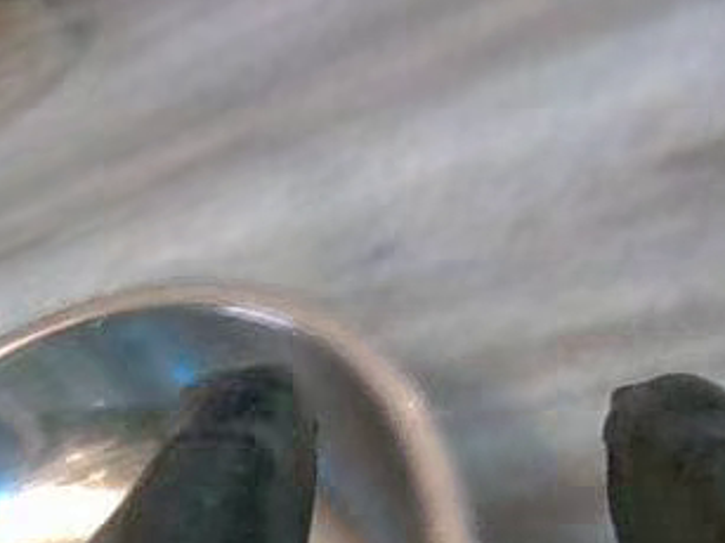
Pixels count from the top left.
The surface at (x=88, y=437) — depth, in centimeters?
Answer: about 19.3 cm
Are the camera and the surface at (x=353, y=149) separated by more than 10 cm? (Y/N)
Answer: Y
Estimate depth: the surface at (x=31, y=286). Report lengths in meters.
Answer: about 0.247 m
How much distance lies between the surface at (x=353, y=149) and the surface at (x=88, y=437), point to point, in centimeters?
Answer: about 8.6 cm
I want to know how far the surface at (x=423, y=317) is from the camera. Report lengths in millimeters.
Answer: about 169 mm
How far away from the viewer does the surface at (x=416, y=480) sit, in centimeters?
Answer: about 12.4 cm
